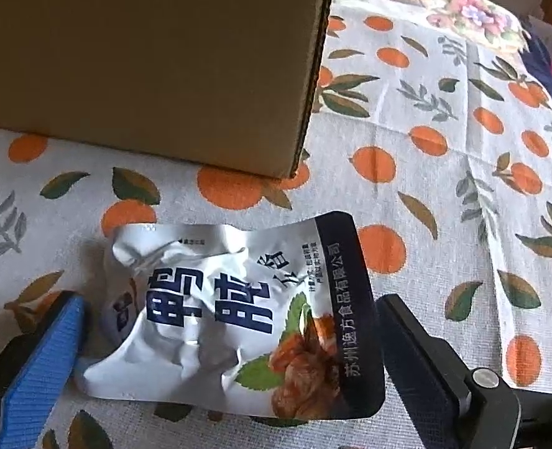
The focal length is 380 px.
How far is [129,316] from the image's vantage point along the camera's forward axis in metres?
0.098

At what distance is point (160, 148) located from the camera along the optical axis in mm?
144

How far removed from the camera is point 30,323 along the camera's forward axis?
4.19 inches

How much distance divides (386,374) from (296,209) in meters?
0.068

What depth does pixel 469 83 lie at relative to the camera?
0.681 ft

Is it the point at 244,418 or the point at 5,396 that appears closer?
the point at 5,396

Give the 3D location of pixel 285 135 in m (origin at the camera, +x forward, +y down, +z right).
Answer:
(0.128, -0.030, 0.004)

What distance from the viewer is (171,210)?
5.40 inches

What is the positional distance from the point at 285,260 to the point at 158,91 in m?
0.069

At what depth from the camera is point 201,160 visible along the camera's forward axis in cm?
14.6

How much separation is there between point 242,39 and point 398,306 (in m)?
0.087

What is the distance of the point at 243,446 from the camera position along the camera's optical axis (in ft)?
0.318

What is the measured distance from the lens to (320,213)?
5.65 inches

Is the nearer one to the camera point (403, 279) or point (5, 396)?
point (5, 396)

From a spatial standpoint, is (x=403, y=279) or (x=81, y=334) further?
(x=403, y=279)

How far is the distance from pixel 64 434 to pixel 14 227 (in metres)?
0.082

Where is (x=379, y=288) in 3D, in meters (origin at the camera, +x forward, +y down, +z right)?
(0.129, 0.022, 0.036)

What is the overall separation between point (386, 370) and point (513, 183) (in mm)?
122

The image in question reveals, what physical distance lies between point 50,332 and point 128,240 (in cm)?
4.3

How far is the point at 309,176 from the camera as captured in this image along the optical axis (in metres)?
0.153

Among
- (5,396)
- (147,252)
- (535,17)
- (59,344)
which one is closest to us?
(5,396)

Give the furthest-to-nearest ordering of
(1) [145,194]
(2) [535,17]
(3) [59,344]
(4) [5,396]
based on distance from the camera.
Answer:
(2) [535,17]
(1) [145,194]
(3) [59,344]
(4) [5,396]

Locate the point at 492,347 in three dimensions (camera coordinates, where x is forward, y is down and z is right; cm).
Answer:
(11.9, 4.6, 8.0)
